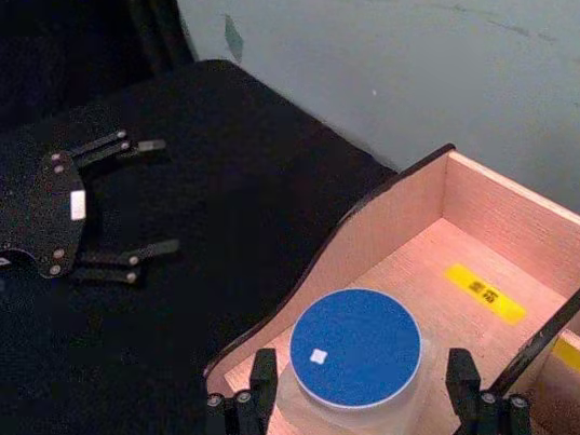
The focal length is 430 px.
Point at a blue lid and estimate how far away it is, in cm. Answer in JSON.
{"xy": [355, 348], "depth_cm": 16.7}
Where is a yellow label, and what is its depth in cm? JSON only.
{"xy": [485, 293], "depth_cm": 24.6}
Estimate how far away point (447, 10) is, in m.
0.307
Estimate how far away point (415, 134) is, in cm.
41.4
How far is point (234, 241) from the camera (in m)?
0.415
